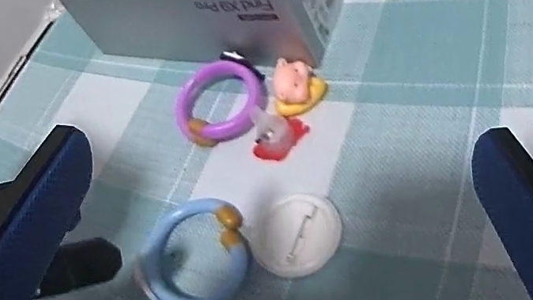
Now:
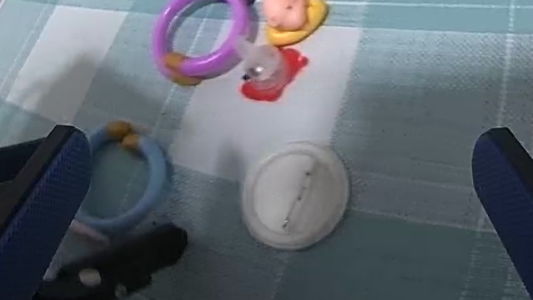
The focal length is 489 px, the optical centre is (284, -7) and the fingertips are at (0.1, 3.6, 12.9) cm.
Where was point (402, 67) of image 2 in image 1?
[386, 134]
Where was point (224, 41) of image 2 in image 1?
[240, 111]
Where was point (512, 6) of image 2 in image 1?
[477, 85]
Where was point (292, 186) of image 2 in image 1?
[295, 227]
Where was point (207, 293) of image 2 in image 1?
out of view
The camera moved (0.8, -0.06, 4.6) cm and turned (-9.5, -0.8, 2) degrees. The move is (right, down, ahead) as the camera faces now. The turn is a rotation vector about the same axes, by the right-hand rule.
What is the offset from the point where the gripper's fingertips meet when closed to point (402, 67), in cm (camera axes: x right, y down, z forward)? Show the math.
Same point in image 1: (386, 134)
Lens distortion: too large to triangulate
Depth ~ 18.4 cm
Right of the camera = (x - centre x) * depth / focal length = (402 - 284) * 18.4 / 489 = 4.4 cm
Down from the camera = (y - centre y) * depth / focal length = (67 - (-7)) * 18.4 / 489 = 2.8 cm
From the fingertips = (right, down, depth) - fingertips = (4.4, 2.8, 18.4) - (0.1, 3.6, 12.9) = (4.3, -0.8, 5.5) cm
Would the fingertips close on that exact spot? no
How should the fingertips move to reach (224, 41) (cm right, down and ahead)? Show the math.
Same point in image 1: (240, 111)
Lens distortion: small
Without the rotation = (240, 111) rotated by (9.5, 0.8, -2) degrees = (251, 29)
Disparity in x = 251 - 224 = 27 px
Pixels from centre = 251 - 284 = -33 px
Depth = (focal length * move right - pixels from centre * move ahead) / disparity = (489 * 0.8 - (-33) * 4.6) / 27 = (391.2 - (-151.8)) / 27 = 543 / 27 = 20.1 cm
Right of the camera = (x - centre x) * depth / focal length = (224 - 284) * 20.1 / 489 = -2.5 cm
Down from the camera = (y - centre y) * depth / focal length = (41 - (-7)) * 20.1 / 489 = 2.0 cm
From the fingertips = (right, down, depth) - fingertips = (-2.5, 2.0, 20.1) - (0.1, 3.6, 12.9) = (-2.6, -1.6, 7.2) cm
Would the fingertips close on that exact spot? no
